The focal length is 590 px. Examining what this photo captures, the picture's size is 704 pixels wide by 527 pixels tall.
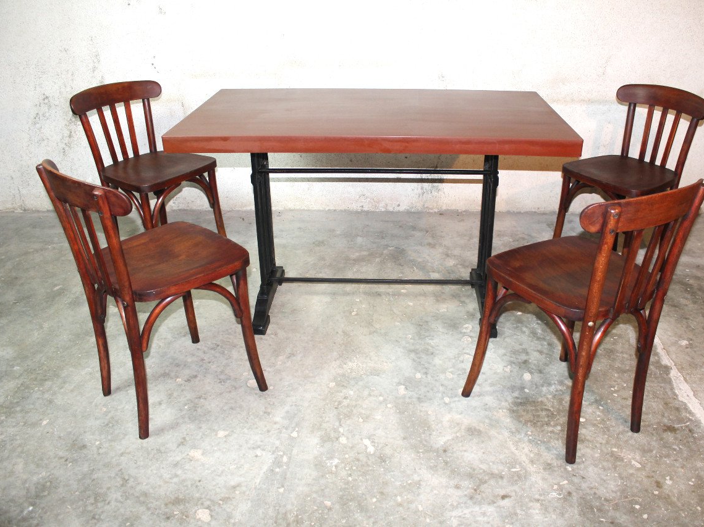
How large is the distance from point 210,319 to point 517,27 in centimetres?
239

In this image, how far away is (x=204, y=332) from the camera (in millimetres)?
2625

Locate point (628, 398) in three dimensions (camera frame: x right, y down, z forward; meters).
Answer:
(1.03, 0.50, 2.19)

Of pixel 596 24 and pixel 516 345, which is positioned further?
pixel 596 24

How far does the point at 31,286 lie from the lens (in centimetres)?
303

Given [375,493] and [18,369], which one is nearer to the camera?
[375,493]

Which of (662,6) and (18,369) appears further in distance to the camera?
(662,6)

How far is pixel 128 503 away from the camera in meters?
1.79

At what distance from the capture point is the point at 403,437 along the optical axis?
2.02 meters

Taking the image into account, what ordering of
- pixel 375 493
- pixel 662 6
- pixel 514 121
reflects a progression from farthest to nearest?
pixel 662 6, pixel 514 121, pixel 375 493

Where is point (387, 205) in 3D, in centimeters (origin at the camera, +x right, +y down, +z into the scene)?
(24, -39, 392)

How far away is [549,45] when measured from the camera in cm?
346

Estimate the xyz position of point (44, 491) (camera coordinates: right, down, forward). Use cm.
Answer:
(-94, 70, 183)

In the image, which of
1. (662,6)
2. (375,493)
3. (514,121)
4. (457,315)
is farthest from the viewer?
(662,6)

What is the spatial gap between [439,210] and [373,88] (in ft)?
3.54

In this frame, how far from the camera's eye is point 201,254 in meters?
2.08

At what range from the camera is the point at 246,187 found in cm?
389

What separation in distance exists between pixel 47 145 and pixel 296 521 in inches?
124

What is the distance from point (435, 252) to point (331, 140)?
137cm

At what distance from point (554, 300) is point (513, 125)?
2.60 ft

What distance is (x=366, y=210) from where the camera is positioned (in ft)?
12.9

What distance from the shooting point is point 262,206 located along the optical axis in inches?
104

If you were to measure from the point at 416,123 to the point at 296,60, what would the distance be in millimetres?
1554
